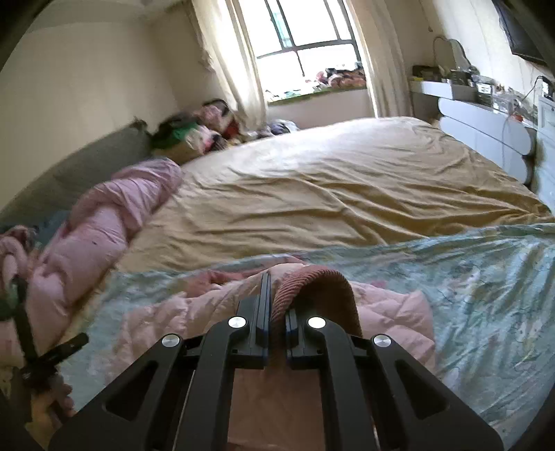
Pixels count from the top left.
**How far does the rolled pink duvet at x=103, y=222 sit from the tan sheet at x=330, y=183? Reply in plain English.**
The rolled pink duvet at x=103, y=222 lies at a distance from the tan sheet at x=330, y=183 of about 0.83 m.

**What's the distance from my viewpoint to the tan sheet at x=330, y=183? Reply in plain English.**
Along the camera's viewing axis, the tan sheet at x=330, y=183 is 0.61 m out.

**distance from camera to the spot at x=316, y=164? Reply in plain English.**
The photo places the spot at x=316, y=164 at a depth of 0.77 m.

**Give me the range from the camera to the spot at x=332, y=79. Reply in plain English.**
The estimated depth of the spot at x=332, y=79 from the camera is 1.96 m.

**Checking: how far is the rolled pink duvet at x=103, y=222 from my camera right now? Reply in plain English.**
The depth of the rolled pink duvet at x=103, y=222 is 0.63 m.

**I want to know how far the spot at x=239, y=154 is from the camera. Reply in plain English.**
The range from the camera to the spot at x=239, y=154 is 1.29 m.

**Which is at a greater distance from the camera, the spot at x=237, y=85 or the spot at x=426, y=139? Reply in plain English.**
Comparing the spot at x=426, y=139 and the spot at x=237, y=85, the more distant object is the spot at x=237, y=85.

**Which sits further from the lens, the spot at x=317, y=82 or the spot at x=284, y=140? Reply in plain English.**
Comparing the spot at x=317, y=82 and the spot at x=284, y=140, the more distant object is the spot at x=317, y=82.

